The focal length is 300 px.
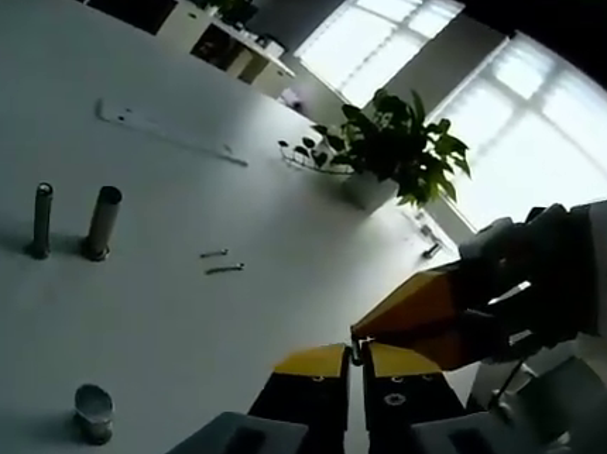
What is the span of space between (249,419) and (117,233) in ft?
0.823

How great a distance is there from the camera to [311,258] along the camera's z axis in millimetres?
461

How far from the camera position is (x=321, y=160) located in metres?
0.691

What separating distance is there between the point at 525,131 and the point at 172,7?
10.798 ft

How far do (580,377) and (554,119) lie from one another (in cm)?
205.6

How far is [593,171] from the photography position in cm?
148.6

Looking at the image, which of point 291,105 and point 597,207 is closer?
point 597,207

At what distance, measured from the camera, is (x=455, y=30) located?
229.5 centimetres

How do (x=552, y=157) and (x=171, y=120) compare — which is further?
(x=552, y=157)

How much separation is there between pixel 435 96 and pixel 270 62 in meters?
1.792

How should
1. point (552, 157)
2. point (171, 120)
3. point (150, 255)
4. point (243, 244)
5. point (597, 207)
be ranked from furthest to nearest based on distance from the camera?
point (552, 157), point (171, 120), point (243, 244), point (150, 255), point (597, 207)

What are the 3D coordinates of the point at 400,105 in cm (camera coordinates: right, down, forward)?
(25.8, -33.7, 74.1)

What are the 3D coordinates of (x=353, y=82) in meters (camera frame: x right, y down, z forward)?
(0.549, -1.708, 3.203)

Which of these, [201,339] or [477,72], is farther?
[477,72]

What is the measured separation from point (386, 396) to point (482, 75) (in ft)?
9.920

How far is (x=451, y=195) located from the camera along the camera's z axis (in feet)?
2.409

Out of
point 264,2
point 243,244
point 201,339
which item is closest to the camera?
point 201,339

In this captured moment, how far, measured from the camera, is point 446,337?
118mm

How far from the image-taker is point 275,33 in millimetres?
4289

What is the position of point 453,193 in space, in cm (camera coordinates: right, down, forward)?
(40.5, -8.9, 73.4)

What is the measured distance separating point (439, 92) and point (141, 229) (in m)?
2.828

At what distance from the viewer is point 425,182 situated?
2.652 ft

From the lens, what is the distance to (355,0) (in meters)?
3.418
